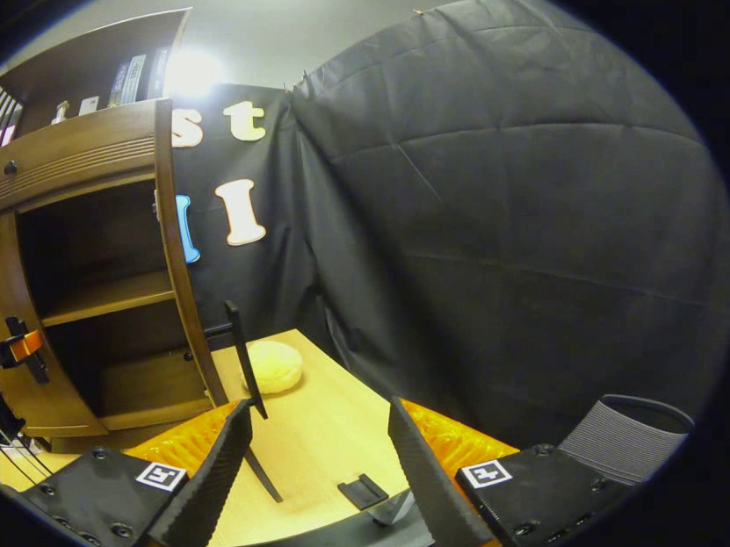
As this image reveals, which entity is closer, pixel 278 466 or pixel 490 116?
pixel 278 466

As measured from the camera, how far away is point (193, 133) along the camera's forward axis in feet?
2.602

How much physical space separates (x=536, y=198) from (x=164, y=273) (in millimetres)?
778

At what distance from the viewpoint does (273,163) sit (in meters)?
1.055

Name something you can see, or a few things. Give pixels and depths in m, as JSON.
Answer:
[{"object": "pale wooden tabletop", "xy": [317, 437], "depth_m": 0.463}]

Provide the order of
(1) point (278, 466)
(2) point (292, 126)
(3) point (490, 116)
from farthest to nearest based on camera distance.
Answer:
(2) point (292, 126), (3) point (490, 116), (1) point (278, 466)

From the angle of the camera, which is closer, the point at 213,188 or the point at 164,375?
the point at 164,375

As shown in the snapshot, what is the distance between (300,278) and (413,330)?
50.6 centimetres

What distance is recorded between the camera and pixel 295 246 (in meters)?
1.112

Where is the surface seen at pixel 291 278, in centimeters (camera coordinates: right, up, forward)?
(-30.2, -2.4, 112.6)

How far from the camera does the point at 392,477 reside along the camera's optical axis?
1.189 ft

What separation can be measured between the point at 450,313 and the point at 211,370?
652mm

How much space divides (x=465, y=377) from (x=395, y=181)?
0.656 m

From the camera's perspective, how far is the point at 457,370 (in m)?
0.757

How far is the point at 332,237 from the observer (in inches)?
39.63

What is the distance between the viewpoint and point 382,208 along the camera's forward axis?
0.803 meters

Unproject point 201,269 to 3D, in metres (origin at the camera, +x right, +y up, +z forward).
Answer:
(-0.588, 0.020, 0.895)

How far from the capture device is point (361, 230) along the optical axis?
3.108 feet
